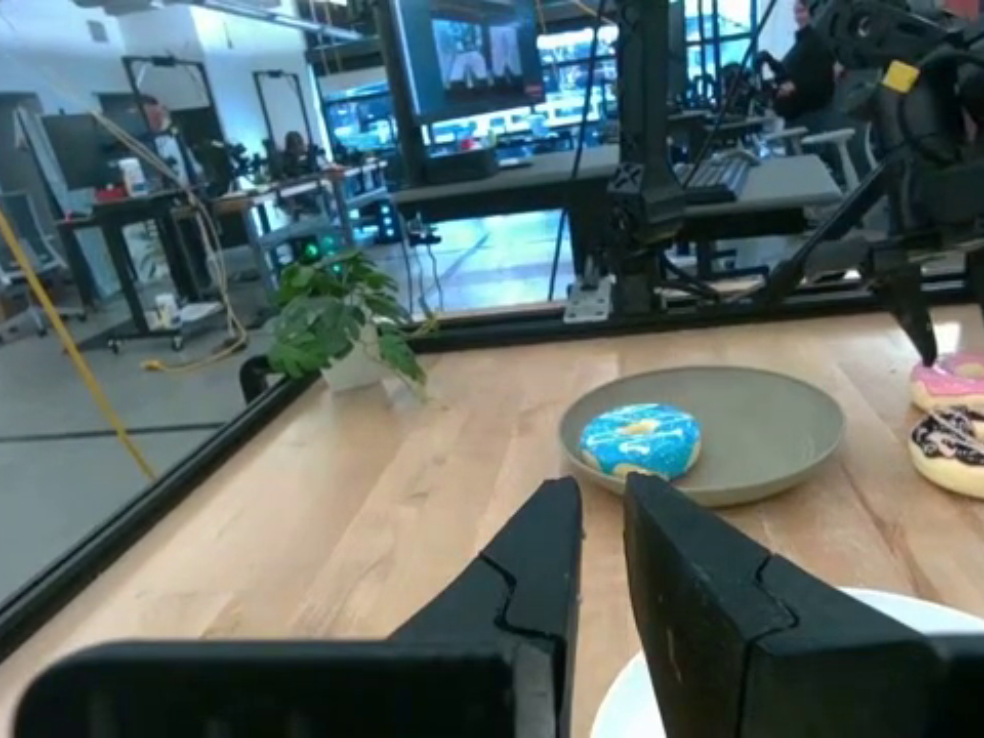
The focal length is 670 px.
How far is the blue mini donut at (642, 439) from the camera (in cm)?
45.0
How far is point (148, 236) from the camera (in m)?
3.782
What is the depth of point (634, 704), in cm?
26.3
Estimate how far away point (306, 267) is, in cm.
68.5
